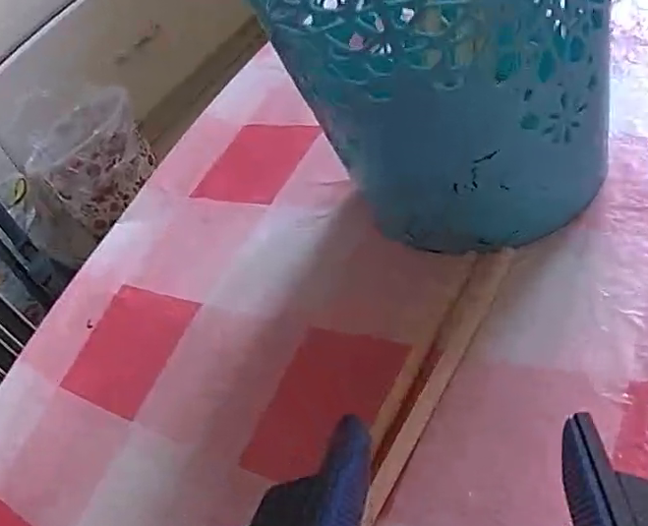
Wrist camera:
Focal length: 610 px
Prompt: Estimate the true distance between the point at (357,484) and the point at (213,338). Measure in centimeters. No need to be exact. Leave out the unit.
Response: 13

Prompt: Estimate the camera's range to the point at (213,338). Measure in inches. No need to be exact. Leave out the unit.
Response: 9

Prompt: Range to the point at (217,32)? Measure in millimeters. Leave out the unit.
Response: 1452

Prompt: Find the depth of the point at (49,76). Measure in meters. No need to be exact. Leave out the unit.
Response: 1.11

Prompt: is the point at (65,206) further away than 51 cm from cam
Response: Yes.

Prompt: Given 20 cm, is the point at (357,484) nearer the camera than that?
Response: Yes.

